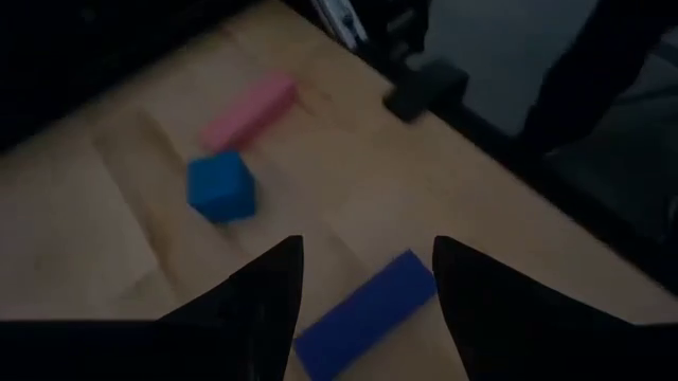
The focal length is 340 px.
How long is the pink bar at pixel x=251, y=111, as best you can tell? Use millimetres. Just the number.
78
Check whether the width of the pink bar at pixel x=251, y=111 is under 60 mm.
yes
What depth would a depth sensor at the camera report for the small blue cube? Use millimetres. Just the number.
193
For the blue bar at pixel x=367, y=315 and the tabletop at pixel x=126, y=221, which is farther from the camera?
tabletop
What's the camera depth reading for the pink bar at pixel x=251, y=111? Use millimetres. Just the number.
236
